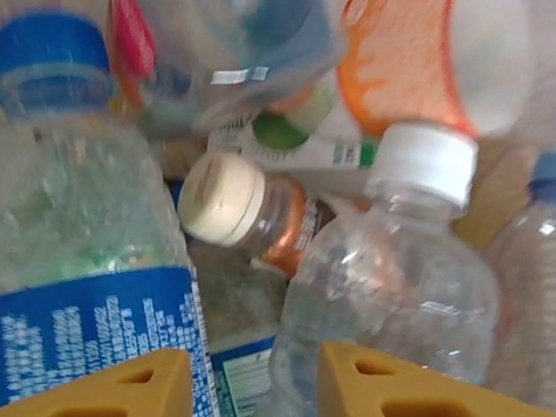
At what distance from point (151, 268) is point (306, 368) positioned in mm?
58

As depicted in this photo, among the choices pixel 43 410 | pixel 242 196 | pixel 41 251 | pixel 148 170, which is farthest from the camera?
pixel 242 196

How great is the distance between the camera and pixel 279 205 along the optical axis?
18.7cm

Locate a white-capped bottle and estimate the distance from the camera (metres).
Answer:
(396, 258), 0.153 metres

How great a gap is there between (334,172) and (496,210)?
0.309ft

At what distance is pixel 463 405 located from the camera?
72 mm

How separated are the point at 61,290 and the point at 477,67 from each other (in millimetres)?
133

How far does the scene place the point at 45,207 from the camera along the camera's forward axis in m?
0.11

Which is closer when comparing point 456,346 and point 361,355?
point 361,355

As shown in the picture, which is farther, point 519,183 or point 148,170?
point 519,183

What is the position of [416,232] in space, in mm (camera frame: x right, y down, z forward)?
(40, 7, 158)

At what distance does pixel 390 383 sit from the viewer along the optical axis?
0.08 meters

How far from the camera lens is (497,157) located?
0.27 metres

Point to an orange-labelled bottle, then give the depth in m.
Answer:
(430, 52), 0.165 m

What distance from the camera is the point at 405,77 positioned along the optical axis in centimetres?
17.0

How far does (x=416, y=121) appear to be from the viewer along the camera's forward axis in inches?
6.72

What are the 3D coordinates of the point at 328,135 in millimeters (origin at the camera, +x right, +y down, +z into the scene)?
(22, -32, 232)

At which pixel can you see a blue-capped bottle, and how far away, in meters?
[66, 244], 0.111 meters

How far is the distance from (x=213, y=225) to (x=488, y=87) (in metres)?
0.10

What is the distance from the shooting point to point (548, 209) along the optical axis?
0.21 m
